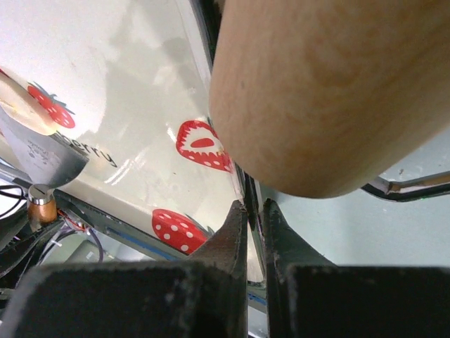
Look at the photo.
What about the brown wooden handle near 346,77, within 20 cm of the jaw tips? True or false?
True
